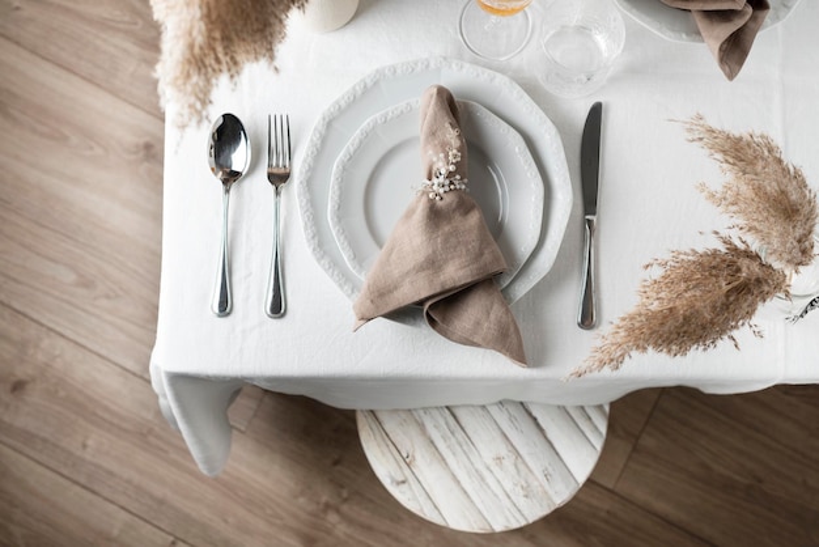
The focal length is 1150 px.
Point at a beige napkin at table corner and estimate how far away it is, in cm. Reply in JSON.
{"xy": [442, 247], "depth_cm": 106.7}
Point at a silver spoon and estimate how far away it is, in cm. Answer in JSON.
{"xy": [226, 174], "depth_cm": 114.7}
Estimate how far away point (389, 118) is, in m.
1.118
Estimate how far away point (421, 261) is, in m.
1.064
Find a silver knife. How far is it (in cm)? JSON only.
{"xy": [590, 212], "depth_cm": 114.7}
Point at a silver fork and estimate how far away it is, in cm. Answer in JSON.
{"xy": [278, 182], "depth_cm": 114.7}
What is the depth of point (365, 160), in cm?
112.0
